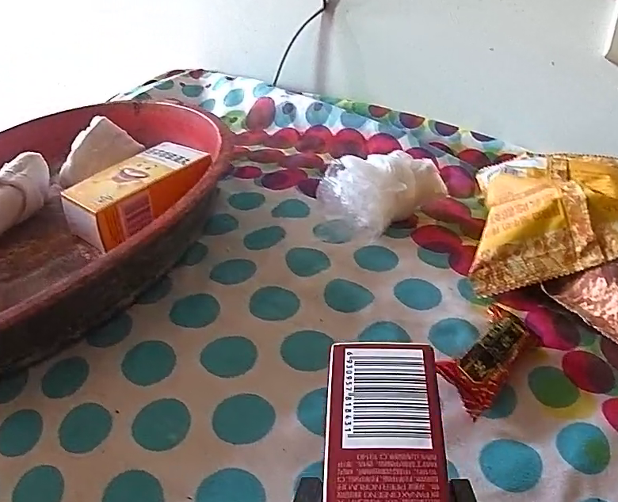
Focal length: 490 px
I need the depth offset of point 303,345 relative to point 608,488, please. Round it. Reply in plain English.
Just about 0.07 m.
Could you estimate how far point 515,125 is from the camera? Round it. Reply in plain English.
Looks like 0.37 m.
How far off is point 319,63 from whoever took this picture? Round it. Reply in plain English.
Approximately 0.45 m.
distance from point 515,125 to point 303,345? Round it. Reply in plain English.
The distance is about 0.27 m.
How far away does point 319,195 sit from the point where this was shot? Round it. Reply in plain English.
It's 0.29 m away.
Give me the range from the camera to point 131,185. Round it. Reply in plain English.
Around 0.28 m.
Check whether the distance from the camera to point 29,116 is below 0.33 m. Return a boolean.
false
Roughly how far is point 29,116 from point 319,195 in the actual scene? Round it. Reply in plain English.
~0.82 m
